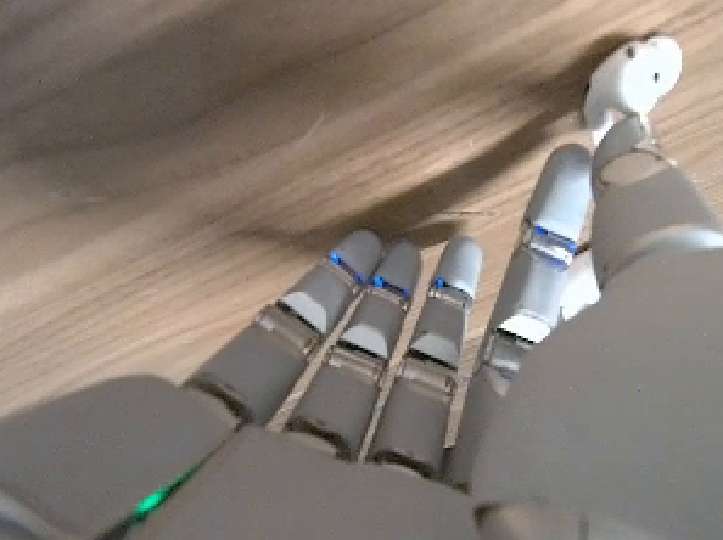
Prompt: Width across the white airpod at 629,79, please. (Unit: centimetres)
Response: 1.6 cm

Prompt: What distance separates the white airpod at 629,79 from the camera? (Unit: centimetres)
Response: 13.2 cm

